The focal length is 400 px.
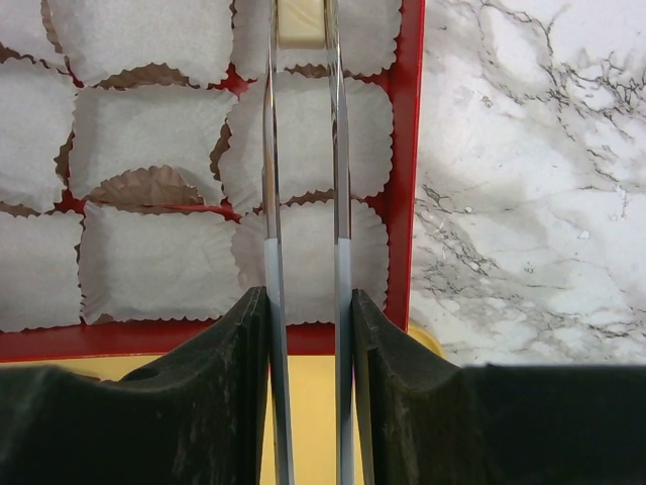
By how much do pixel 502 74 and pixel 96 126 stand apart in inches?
8.76

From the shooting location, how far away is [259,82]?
19.8cm

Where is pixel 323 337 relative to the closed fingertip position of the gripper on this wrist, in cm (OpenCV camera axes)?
(0.4, 2.8, 5.2)

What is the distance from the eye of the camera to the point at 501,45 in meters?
0.221

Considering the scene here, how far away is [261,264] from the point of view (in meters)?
0.219

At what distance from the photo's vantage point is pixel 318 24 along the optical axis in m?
0.158

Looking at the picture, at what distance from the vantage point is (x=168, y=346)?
19.0 cm

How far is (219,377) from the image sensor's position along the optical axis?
0.267 feet

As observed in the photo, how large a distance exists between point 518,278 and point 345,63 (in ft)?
0.552

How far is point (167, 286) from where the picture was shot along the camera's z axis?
0.229 m

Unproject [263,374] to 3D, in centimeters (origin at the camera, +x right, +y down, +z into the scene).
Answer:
(-2.1, 4.3, 13.2)

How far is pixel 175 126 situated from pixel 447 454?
0.209 m

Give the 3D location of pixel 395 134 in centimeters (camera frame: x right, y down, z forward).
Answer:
(3.5, -5.6, 20.2)

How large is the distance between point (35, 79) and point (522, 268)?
29.4 cm

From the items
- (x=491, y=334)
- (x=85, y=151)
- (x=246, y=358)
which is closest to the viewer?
(x=246, y=358)

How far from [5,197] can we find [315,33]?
17.4 centimetres

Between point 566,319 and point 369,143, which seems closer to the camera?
point 369,143

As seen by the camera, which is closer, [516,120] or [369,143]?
[369,143]

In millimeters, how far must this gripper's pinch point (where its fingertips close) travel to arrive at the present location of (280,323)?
18

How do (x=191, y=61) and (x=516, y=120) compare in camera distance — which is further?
(x=516, y=120)

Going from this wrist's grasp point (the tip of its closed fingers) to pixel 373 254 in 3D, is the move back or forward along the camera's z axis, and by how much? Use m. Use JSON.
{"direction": "forward", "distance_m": 0.076}

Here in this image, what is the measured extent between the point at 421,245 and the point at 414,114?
0.317 feet

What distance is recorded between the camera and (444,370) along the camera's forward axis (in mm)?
72

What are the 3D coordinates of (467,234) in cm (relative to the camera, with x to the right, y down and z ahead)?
(8.7, -0.6, 24.3)

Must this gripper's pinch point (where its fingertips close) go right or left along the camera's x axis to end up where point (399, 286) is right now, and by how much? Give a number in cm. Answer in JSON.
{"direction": "right", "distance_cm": 4.2}

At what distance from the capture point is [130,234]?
221mm

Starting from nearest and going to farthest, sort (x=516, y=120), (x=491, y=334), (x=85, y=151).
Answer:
(x=85, y=151), (x=516, y=120), (x=491, y=334)
